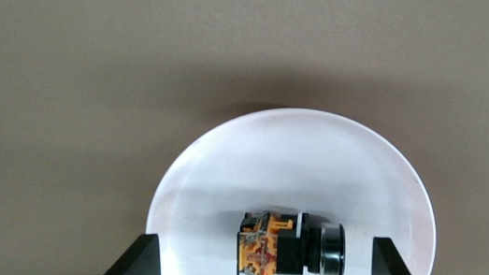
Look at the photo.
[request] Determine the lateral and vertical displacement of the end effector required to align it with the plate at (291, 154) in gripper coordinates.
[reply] right: 0.4 inches, then up: 1.0 inches
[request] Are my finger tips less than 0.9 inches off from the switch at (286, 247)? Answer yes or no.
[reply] no
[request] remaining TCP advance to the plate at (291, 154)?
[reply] roughly 2.9 inches
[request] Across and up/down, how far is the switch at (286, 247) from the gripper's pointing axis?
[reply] right: 0.3 inches, then down: 1.0 inches
